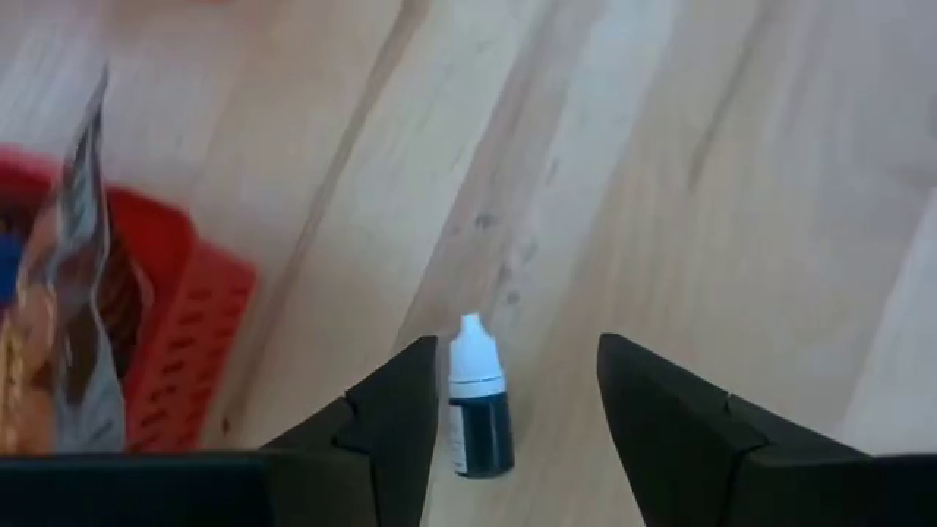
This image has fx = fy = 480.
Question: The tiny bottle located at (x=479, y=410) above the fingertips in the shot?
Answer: No.

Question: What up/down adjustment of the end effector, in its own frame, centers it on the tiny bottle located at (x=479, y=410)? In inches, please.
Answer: Down by 1.3 in.

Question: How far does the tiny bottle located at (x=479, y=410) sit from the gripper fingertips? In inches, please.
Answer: Approx. 1.5 in.

